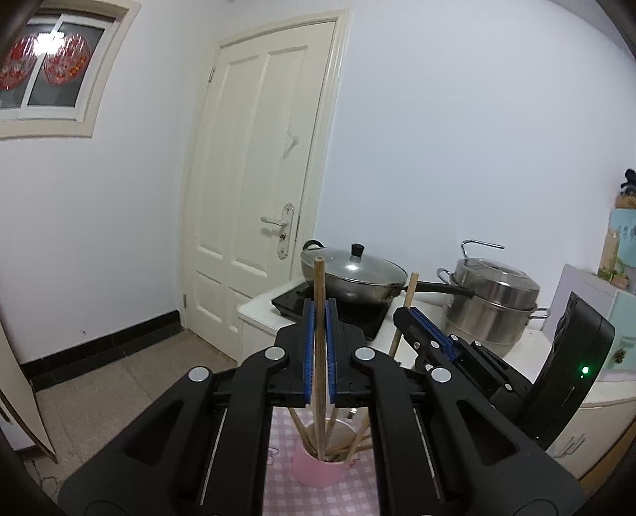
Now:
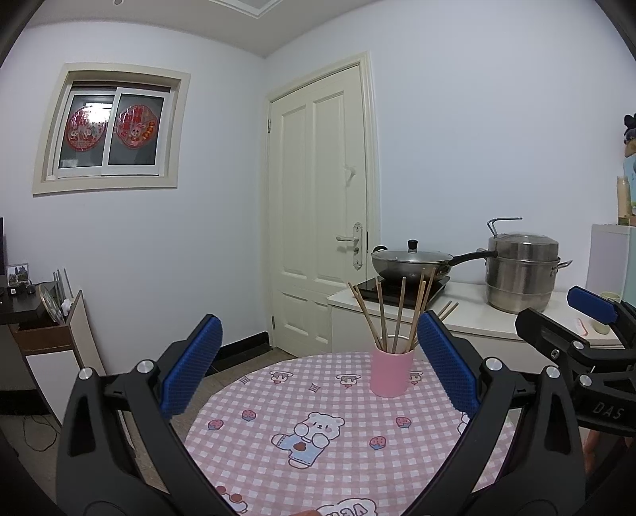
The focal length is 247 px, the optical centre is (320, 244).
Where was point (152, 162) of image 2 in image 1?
[72, 103]
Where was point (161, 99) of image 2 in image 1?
[101, 31]
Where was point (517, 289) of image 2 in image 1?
[480, 334]
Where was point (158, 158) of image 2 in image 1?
[79, 100]
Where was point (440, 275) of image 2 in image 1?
[389, 299]
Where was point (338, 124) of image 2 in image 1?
[290, 81]
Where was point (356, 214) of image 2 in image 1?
[290, 192]
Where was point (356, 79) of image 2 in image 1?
[327, 36]
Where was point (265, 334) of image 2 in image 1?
[176, 313]
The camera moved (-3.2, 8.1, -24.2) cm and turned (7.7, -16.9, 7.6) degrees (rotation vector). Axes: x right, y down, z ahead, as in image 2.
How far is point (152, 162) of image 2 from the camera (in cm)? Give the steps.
Same point in image 1: (72, 103)
Lens distortion: too large to triangulate
Estimated depth ≈ 127.4 cm
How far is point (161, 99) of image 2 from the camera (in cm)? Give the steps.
Same point in image 1: (101, 31)
Lens distortion: too large to triangulate
Estimated depth ≈ 123.3 cm
